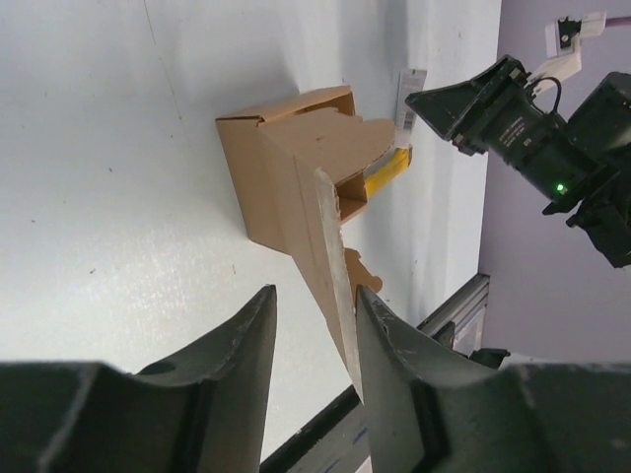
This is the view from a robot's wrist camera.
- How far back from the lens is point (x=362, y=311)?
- 0.12 meters
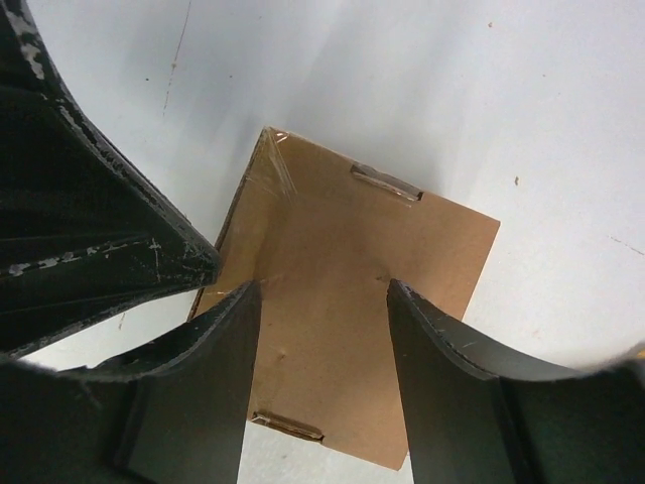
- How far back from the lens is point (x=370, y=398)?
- 0.17 meters
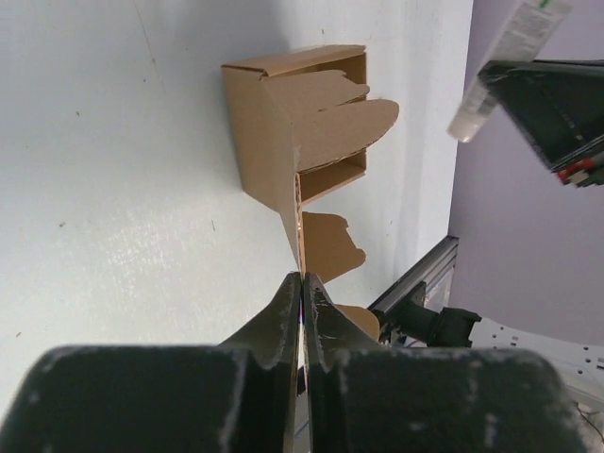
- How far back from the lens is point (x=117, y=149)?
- 0.24 meters
